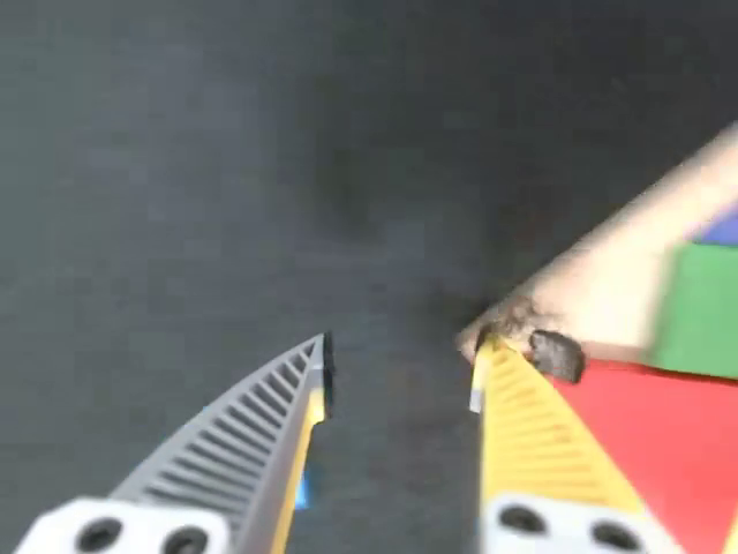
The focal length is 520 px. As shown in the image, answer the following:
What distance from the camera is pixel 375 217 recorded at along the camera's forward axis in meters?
0.139

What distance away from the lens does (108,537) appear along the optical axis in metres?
0.071

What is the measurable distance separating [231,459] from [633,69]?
11.8 centimetres

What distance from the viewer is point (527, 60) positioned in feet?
0.397

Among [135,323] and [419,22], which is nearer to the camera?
[419,22]

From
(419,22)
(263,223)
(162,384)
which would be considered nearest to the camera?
(419,22)

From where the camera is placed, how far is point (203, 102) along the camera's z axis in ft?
0.436

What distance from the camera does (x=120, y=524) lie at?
0.070 m

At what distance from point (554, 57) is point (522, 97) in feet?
0.035

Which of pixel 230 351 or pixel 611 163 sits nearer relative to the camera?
pixel 611 163

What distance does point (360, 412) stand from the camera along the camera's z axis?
0.167 m

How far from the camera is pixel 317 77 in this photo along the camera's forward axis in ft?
0.418

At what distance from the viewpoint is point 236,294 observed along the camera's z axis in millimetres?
154

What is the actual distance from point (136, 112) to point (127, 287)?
0.051 m

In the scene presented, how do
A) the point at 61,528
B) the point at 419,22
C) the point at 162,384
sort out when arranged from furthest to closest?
the point at 162,384, the point at 419,22, the point at 61,528

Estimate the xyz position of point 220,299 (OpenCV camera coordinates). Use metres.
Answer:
(-0.040, 0.009, 0.155)

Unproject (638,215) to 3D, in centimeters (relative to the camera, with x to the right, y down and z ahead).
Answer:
(6.8, -1.3, 12.7)

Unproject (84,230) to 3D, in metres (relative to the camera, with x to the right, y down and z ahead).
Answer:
(-0.077, -0.011, 0.150)

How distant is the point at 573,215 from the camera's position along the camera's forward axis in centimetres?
13.3

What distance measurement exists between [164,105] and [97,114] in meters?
0.019

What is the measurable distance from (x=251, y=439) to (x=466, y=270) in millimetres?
75

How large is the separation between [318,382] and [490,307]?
59 millimetres
